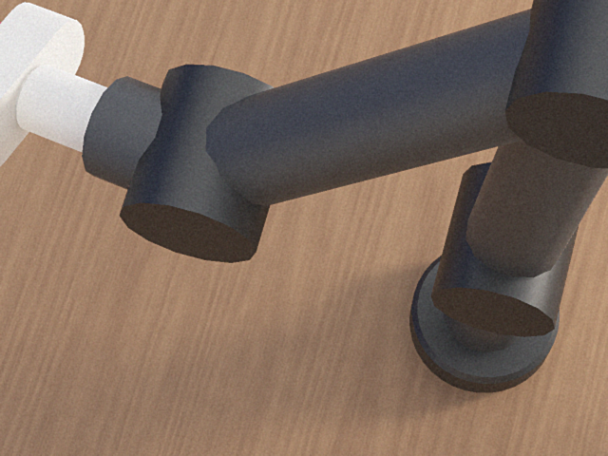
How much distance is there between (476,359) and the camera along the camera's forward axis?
52.42 inches

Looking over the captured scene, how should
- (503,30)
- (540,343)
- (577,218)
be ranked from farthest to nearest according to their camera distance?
(540,343), (577,218), (503,30)

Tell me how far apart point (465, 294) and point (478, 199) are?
74 mm

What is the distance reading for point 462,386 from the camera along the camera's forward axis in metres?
1.35

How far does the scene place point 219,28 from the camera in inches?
57.53

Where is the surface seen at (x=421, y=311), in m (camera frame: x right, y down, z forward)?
(0.088, 0.063, 1.344)

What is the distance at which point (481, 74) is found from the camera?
92.4 cm

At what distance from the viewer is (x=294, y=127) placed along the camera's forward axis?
1000 mm

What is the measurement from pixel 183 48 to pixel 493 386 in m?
0.38

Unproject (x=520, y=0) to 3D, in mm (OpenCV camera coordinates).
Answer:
(178, -188, 1473)

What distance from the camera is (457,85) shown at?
93.3 centimetres

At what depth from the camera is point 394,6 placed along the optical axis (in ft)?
4.82

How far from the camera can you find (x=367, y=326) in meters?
1.38

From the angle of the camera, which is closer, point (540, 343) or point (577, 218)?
point (577, 218)

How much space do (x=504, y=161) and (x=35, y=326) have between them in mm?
479

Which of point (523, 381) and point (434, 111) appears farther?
point (523, 381)

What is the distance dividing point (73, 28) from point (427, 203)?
0.38 m

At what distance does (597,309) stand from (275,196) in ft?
1.41

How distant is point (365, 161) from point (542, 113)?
127 mm

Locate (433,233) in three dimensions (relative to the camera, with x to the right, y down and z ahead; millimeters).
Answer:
(102, 4, 1403)

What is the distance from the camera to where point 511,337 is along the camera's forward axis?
1310 mm

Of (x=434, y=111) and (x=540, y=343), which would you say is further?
(x=540, y=343)

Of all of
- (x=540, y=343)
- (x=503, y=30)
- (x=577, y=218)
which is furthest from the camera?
(x=540, y=343)
